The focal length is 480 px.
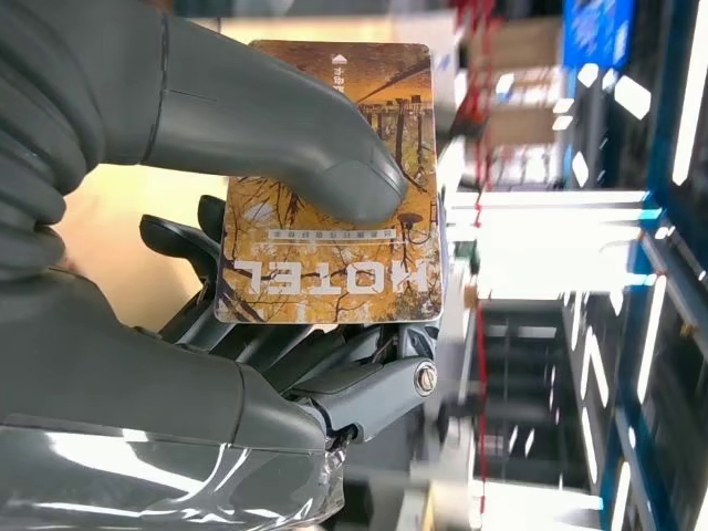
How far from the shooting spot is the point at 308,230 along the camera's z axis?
0.126m

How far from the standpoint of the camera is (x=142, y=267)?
589 millimetres

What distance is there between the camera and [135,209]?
0.583 meters

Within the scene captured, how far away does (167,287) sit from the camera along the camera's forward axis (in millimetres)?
626
